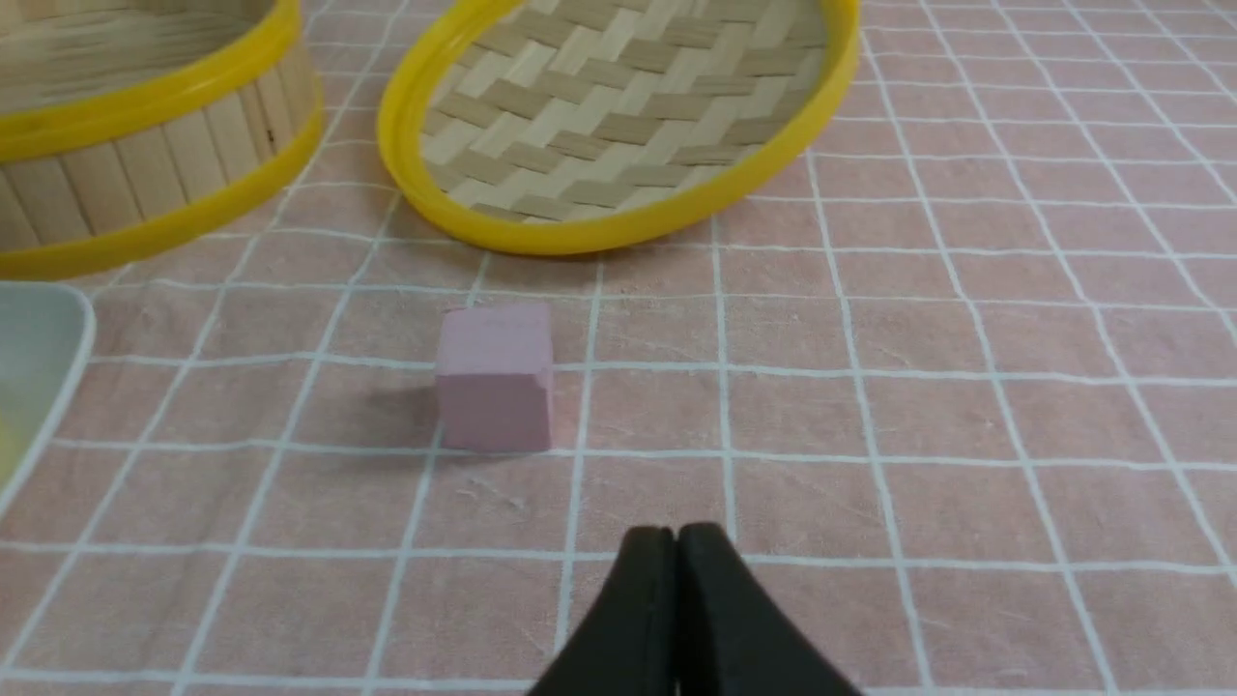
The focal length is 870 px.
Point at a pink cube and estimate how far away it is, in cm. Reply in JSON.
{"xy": [496, 354], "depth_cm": 27.4}
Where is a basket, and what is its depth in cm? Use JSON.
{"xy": [590, 117], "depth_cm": 42.8}
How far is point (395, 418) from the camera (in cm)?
30.3
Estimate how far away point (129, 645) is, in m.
0.240
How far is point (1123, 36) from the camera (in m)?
0.548
